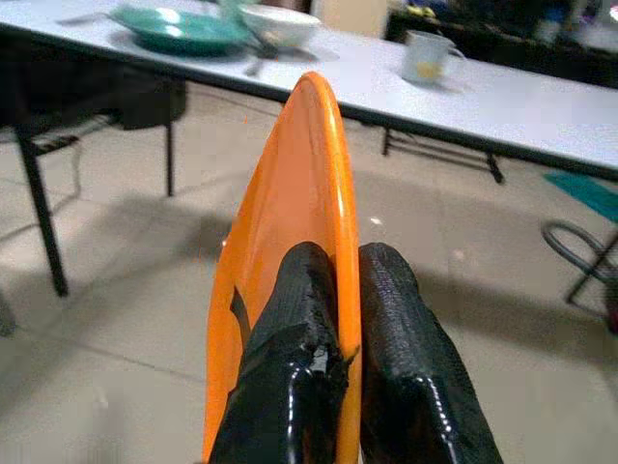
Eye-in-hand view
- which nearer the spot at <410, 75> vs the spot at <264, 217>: The spot at <264, 217>
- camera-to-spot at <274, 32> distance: 671 millimetres
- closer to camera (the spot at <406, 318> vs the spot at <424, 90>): The spot at <406, 318>
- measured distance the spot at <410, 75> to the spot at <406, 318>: 755 millimetres
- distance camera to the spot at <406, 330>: 63 millimetres
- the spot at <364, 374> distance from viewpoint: 64 millimetres
